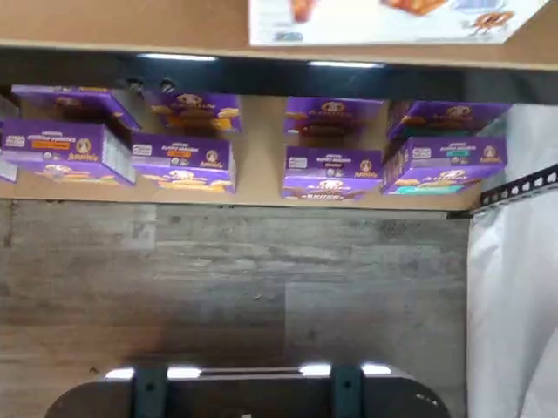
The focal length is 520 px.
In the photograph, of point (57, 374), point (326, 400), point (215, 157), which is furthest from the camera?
point (57, 374)

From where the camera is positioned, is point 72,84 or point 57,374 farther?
point 57,374

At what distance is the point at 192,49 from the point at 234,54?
23mm

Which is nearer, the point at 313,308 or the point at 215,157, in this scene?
the point at 215,157

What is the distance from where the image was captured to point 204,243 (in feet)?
3.285

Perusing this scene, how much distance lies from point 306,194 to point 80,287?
0.464 metres

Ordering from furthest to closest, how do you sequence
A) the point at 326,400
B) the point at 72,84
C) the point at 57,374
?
1. the point at 57,374
2. the point at 326,400
3. the point at 72,84

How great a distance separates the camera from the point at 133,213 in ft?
3.288

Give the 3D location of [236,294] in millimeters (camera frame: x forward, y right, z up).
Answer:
(993, -94, -144)

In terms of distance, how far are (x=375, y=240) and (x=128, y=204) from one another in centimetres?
47.7

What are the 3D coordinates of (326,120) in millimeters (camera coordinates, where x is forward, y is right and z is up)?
(854, 65, 159)

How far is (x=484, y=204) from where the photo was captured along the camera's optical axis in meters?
0.938

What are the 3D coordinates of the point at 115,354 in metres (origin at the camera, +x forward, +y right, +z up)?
(0.975, -0.315, -0.251)

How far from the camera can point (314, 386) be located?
2.142ft

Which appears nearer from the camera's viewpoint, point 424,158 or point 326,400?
point 326,400

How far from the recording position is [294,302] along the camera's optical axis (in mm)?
995

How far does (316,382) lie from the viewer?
654mm

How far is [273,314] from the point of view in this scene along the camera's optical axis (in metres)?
0.991

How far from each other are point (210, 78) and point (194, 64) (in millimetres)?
21

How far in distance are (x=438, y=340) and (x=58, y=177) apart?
73.2cm

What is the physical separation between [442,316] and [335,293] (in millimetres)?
208

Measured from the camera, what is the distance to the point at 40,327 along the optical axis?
0.976 meters

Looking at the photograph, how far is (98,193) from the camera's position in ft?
3.077
